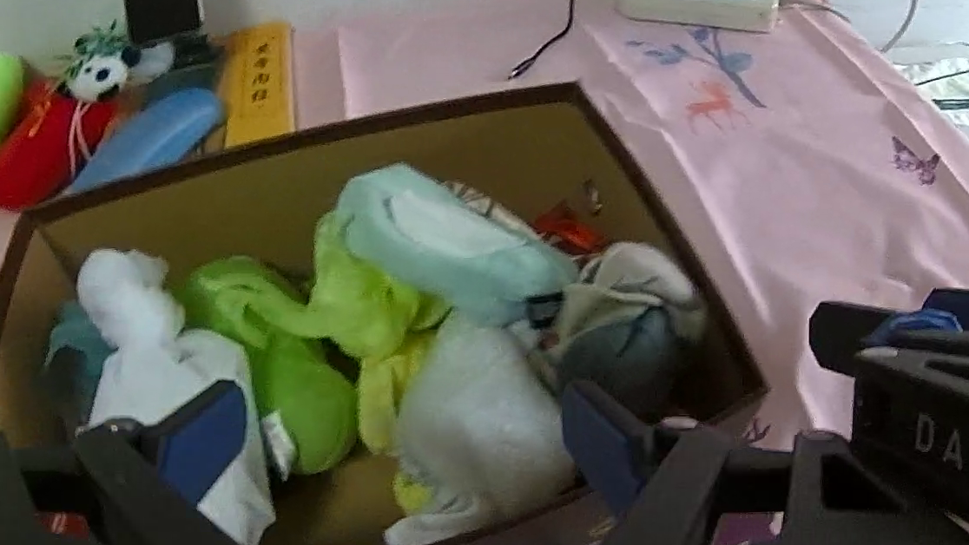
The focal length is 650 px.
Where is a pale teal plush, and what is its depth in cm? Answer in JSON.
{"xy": [452, 239], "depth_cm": 25.8}
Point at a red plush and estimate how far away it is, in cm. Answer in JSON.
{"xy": [40, 148], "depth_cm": 47.1}
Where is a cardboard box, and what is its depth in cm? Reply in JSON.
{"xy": [461, 114], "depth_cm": 33.0}
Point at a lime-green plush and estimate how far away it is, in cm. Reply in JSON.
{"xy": [270, 352], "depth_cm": 27.9}
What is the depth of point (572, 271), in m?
0.25
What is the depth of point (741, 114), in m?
0.46
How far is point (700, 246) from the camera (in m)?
0.37
